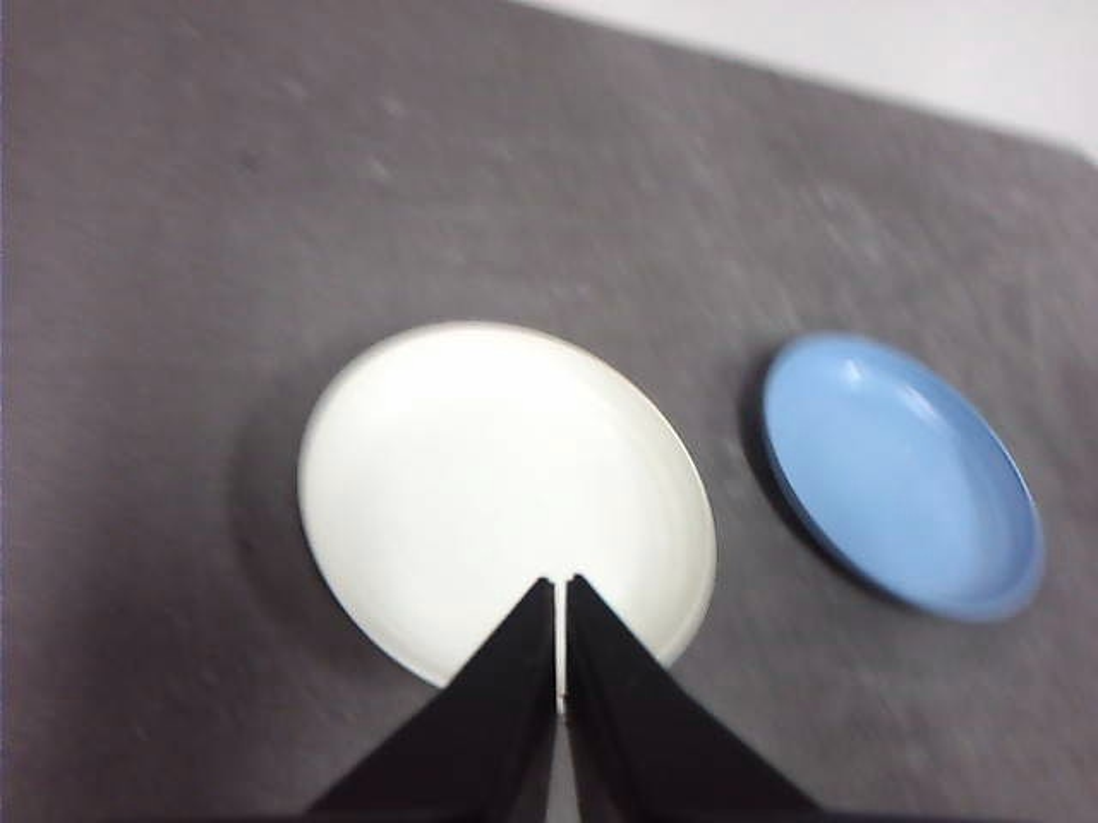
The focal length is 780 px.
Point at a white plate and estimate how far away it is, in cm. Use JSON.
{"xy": [482, 458], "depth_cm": 39.9}
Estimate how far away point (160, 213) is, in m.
0.41
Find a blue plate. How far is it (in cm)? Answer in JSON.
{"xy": [894, 470], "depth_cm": 50.9}
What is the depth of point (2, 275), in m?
0.36
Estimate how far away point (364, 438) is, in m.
0.37
